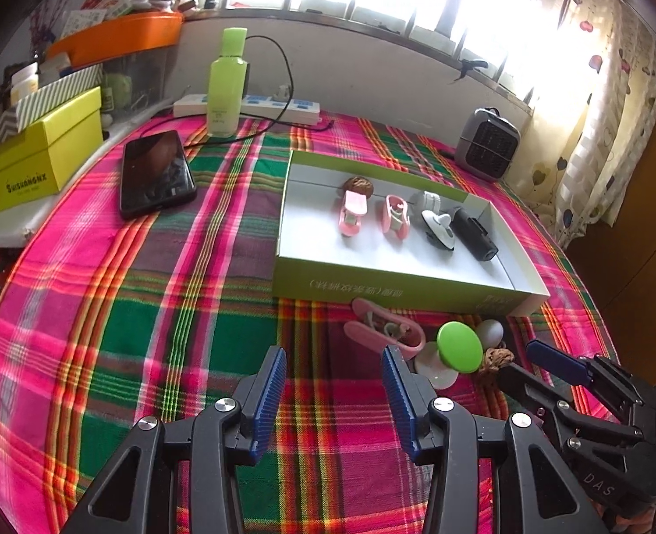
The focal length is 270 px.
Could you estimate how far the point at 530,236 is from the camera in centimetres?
34.3

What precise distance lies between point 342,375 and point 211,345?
0.245 ft

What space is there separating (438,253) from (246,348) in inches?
7.26

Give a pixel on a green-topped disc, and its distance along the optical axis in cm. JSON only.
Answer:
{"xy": [459, 346], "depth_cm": 13.5}

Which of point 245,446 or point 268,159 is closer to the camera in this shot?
point 245,446

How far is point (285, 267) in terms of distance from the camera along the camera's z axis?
0.144 meters

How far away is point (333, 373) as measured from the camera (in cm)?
14.1

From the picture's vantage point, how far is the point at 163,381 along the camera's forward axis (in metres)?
0.114

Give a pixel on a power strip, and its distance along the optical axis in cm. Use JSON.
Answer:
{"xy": [250, 106], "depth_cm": 36.7}

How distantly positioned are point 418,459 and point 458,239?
24.7 centimetres

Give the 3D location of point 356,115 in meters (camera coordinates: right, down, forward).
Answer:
(0.066, -0.364, 0.573)

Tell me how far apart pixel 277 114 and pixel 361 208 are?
0.941 ft

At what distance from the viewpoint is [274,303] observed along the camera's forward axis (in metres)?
0.162

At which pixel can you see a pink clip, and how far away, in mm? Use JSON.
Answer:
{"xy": [384, 330], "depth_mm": 154}

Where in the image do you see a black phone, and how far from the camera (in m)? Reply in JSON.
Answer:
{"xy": [156, 174], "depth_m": 0.213}

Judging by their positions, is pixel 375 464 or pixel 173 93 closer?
pixel 375 464

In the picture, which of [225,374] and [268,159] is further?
[268,159]

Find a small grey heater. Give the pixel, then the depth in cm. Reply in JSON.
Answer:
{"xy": [489, 144], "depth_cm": 39.7}

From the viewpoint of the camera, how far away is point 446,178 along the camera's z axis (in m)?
0.377

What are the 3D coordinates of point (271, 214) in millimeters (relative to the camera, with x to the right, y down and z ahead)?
(-47, -44, 219)

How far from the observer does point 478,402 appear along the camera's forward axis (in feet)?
0.466

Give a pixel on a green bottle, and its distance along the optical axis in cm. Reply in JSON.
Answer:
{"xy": [228, 82], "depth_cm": 26.1}

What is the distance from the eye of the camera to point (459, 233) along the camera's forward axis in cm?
26.5
